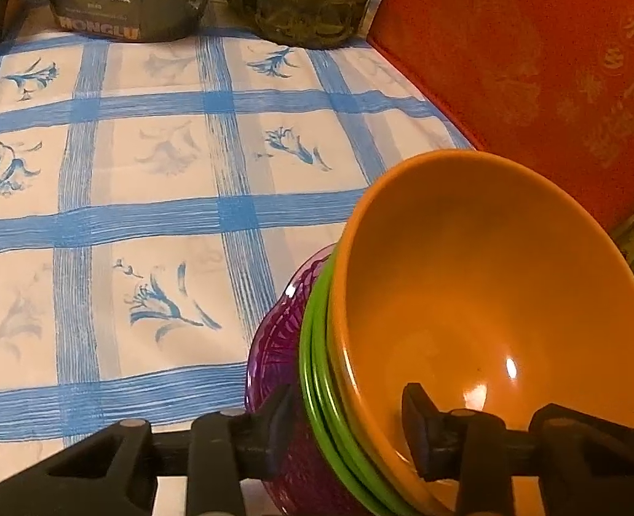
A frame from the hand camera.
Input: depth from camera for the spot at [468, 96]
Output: 0.387 metres
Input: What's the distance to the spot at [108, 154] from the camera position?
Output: 0.299 metres
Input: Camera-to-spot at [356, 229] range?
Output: 0.139 metres
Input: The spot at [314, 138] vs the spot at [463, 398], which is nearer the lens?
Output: the spot at [463, 398]
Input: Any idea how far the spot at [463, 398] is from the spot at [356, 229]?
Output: 0.096 metres
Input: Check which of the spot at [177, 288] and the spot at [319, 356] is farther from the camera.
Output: the spot at [177, 288]
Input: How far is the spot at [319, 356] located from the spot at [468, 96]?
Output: 0.340 metres
